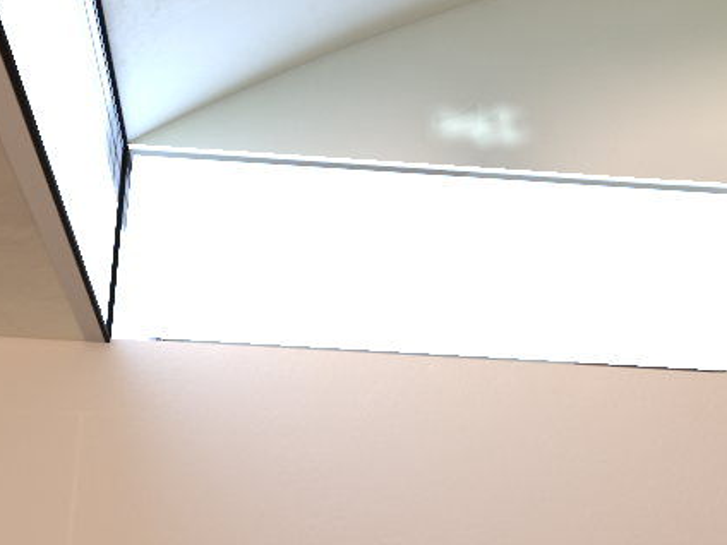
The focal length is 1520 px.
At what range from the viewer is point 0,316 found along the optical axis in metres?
4.08

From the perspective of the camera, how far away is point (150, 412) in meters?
4.29

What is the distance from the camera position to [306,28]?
443 centimetres

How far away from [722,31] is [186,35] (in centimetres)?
178

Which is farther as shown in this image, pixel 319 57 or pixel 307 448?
pixel 319 57

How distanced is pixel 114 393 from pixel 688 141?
1901mm

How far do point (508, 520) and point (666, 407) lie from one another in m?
0.58

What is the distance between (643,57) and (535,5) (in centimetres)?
37

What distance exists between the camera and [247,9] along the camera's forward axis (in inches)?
162

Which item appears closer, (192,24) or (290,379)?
(192,24)

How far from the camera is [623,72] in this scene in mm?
4765

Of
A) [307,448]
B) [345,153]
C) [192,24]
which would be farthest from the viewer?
[345,153]

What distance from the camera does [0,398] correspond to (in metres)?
4.26

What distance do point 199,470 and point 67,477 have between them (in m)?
0.37

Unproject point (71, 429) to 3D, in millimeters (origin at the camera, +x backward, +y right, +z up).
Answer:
(-4254, -823, -442)

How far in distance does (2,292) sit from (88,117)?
50 cm

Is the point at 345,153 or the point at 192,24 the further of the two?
the point at 345,153

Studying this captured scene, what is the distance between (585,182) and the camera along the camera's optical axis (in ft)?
15.3

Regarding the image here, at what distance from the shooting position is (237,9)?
4.09 metres

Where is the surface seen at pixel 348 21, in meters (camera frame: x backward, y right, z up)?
(-4.54, -0.04, 0.73)

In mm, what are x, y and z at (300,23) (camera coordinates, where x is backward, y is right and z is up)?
(-4381, -178, 703)

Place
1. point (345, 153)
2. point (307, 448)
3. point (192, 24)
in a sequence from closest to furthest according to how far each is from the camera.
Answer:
point (192, 24), point (307, 448), point (345, 153)

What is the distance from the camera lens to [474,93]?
470cm
